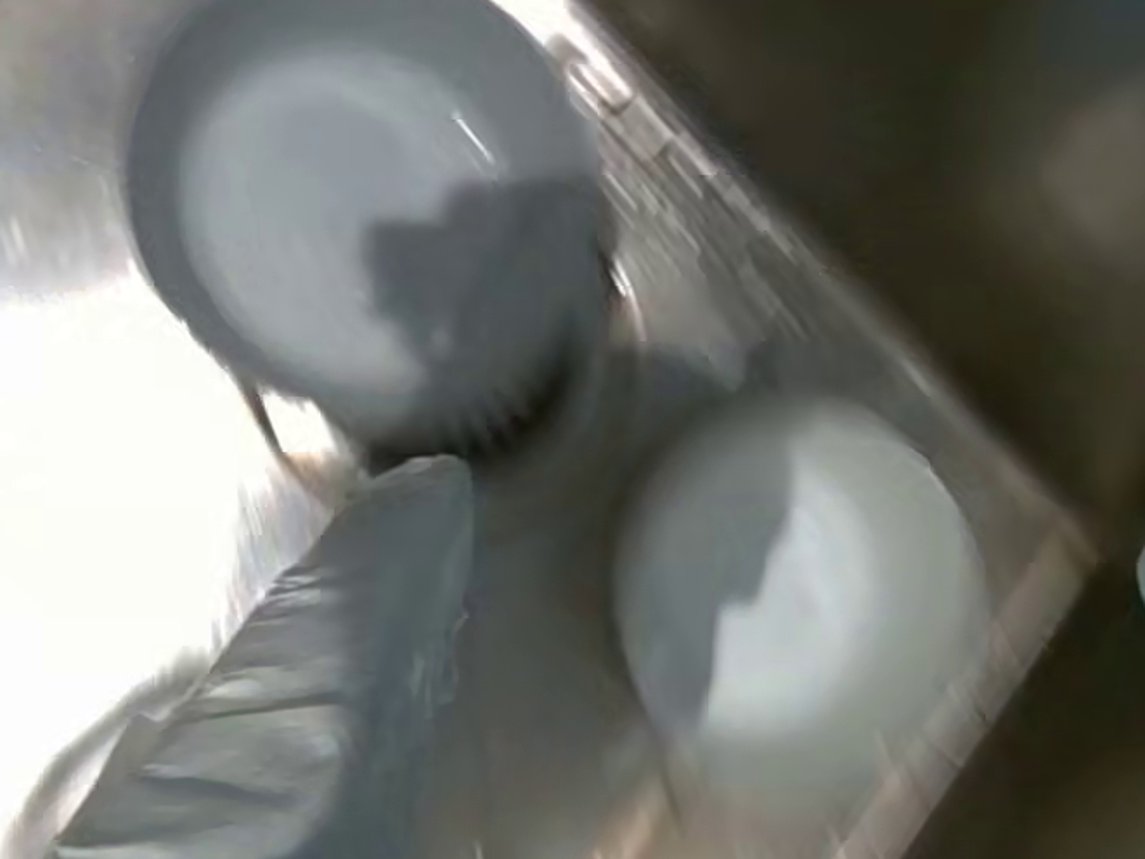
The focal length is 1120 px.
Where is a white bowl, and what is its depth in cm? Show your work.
Location: (797, 553)
Opposite edges: (646, 708), (939, 483)
Apparent size = √((939 - 646)² + (708 - 483)²) = 369 px
True size ≈ 12.2 cm
Depth = focal length · true size / apparent size = 1120 · 12.2 / 369 = 37.0 cm
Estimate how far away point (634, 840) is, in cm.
37.7
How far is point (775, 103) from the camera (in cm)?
32.1
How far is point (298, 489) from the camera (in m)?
0.32
